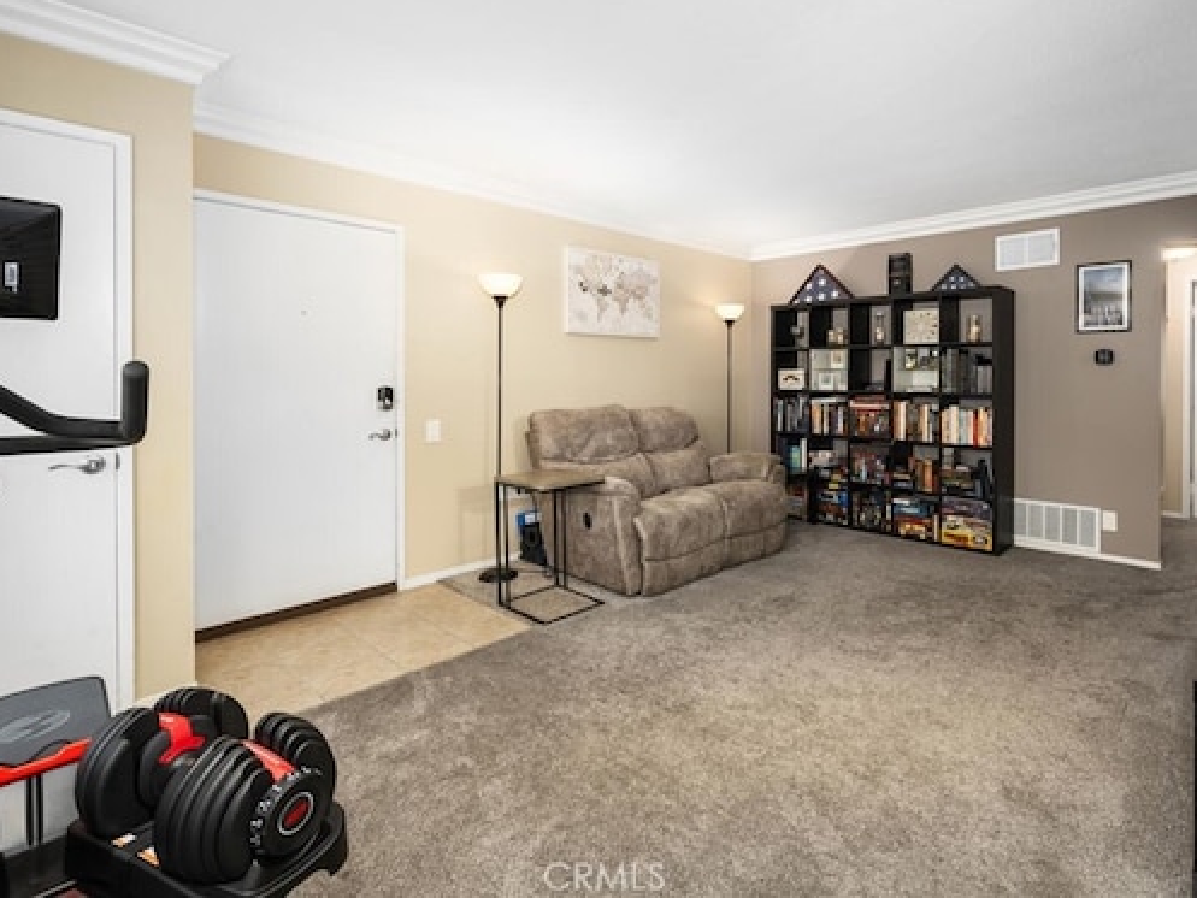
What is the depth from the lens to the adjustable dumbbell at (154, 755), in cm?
93.6
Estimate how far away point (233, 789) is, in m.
0.884
